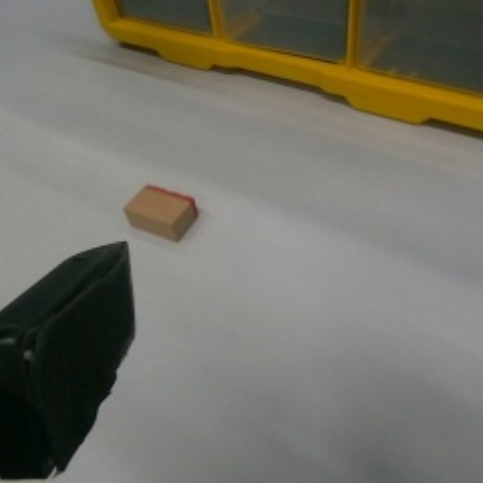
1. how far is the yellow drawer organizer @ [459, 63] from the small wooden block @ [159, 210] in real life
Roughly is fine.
21 centimetres
